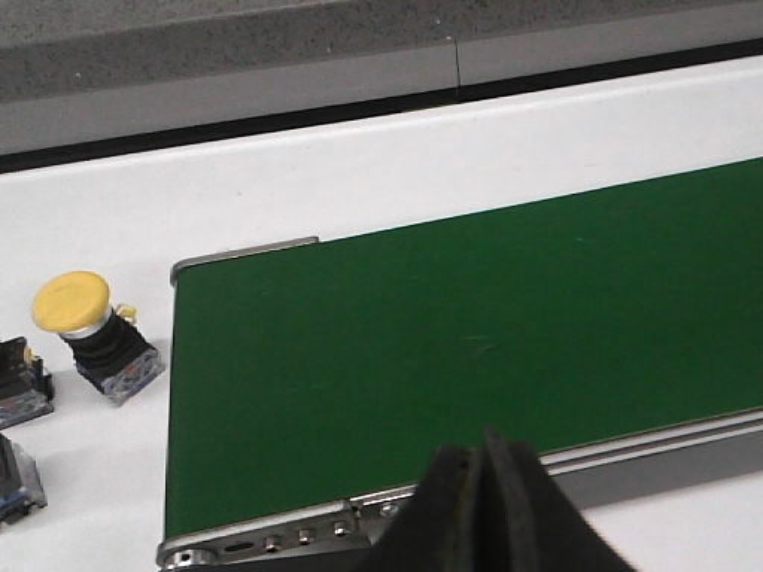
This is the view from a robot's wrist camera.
Looking at the yellow cap, how wide is it, in metres? Tell me briefly.

The breadth of the yellow cap is about 0.036 metres.

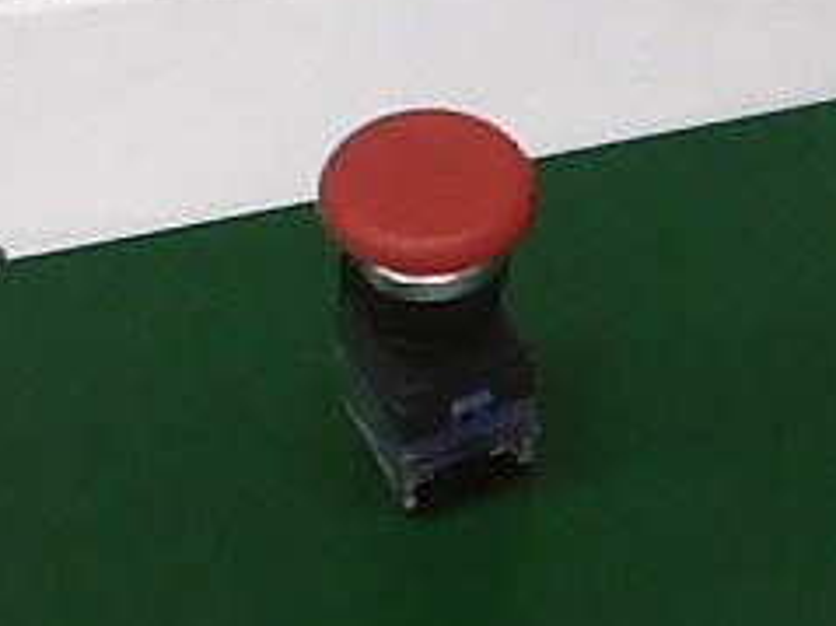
Looking at the large matte red button seen at 428,187, how wide is it, in metres? Tell me briefly.

The breadth of the large matte red button seen at 428,187 is about 0.036 metres.

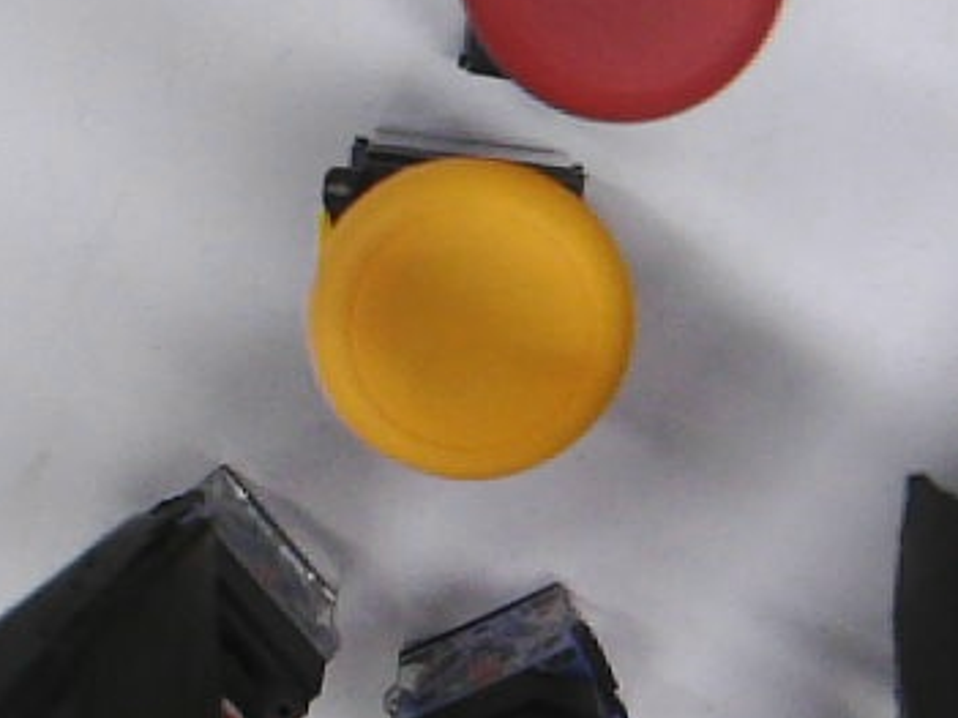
Looking at the yellow button seen at 473,296, how wide is it, in metres? Tell me briefly.

The breadth of the yellow button seen at 473,296 is about 0.037 metres.

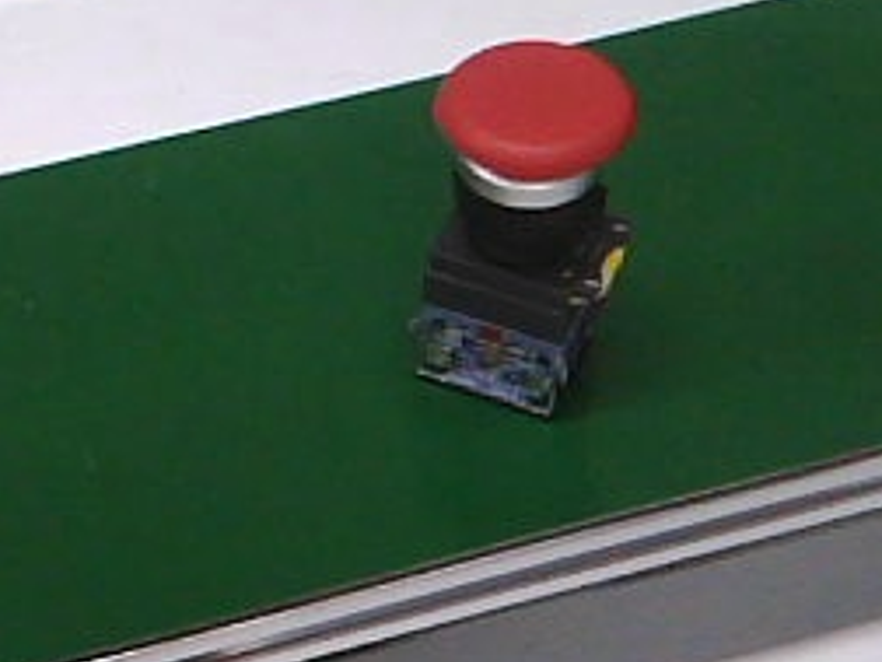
Looking at the red button seen at 533,110, how wide is it, in metres? Tell me briefly.

The breadth of the red button seen at 533,110 is about 0.037 metres.

